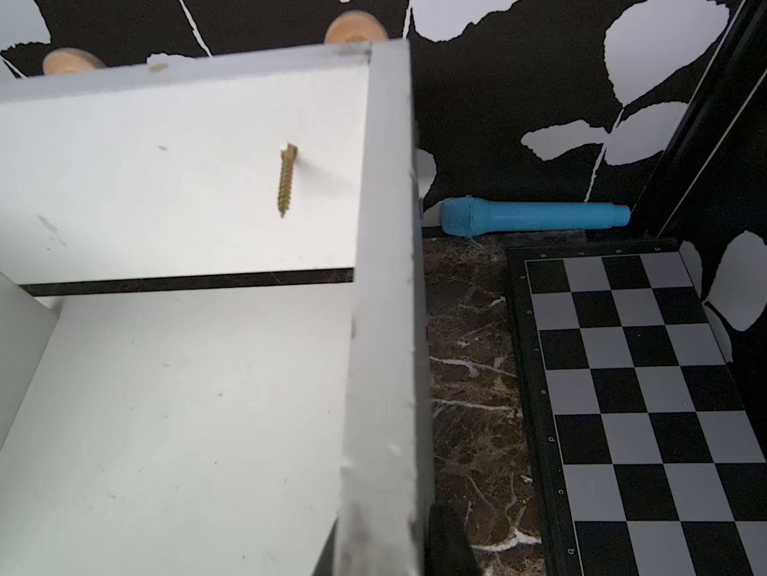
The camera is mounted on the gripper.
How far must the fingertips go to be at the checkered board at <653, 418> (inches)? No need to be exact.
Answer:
14
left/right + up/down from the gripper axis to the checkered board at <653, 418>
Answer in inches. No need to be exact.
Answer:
right by 9; down by 7
